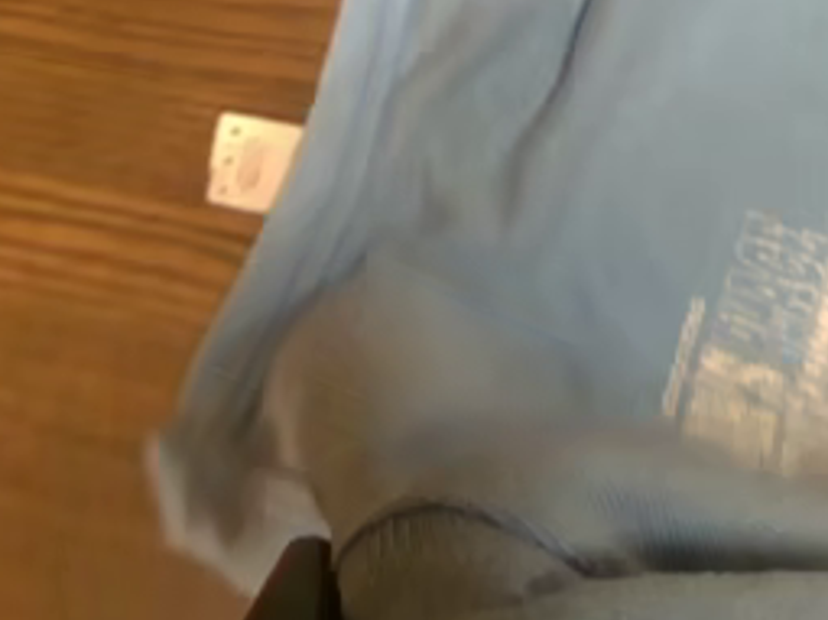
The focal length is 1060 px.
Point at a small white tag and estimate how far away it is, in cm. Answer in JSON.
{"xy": [254, 141], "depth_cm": 30.4}
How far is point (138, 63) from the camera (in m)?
0.309
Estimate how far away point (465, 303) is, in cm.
28.1
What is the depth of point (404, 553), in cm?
9.1
